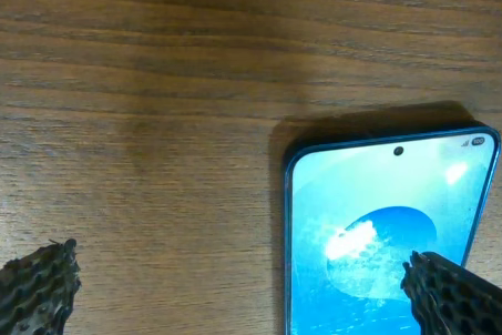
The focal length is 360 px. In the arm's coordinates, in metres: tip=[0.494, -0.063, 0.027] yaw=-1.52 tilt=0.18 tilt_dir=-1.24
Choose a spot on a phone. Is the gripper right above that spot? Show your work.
Phone: at (387, 194)
Spot straight below the gripper: (230, 199)
Gap right in the picture ≈ 0.054 m
Gap up in the picture ≈ 0.002 m
Picture right, in the arm's axes = (cos(yaw), sin(yaw)) = (cos(-1.52), sin(-1.52)) = (0.051, -0.999)
Picture up, in the arm's axes = (-sin(yaw), cos(yaw)) = (0.999, 0.051)
Move = gap right × picture right + gap up × picture up = 0.054 × (0.051, -0.999) + 0.002 × (0.999, 0.051) = (0.005, -0.054) m
Target = tip + move = (0.494, -0.063) + (0.005, -0.054) = (0.499, -0.117) m
Length of the move = √(0.005² + (-0.054)²) = 0.054 m
Lined up (within 0.02 m)? 0.054 ≥ 0.02, so no
